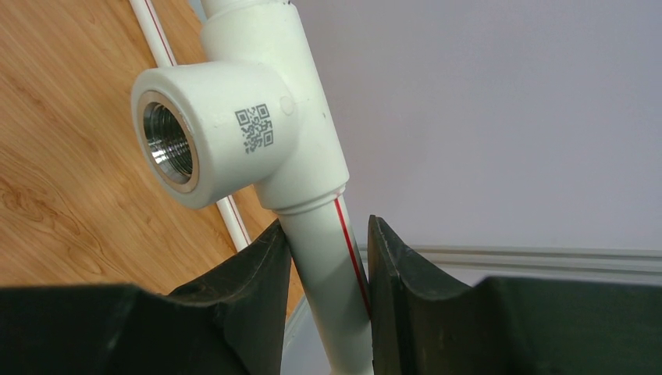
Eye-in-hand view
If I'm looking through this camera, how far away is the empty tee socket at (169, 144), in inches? roughly 3.7 inches
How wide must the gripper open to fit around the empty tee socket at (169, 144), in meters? roughly 0.045 meters
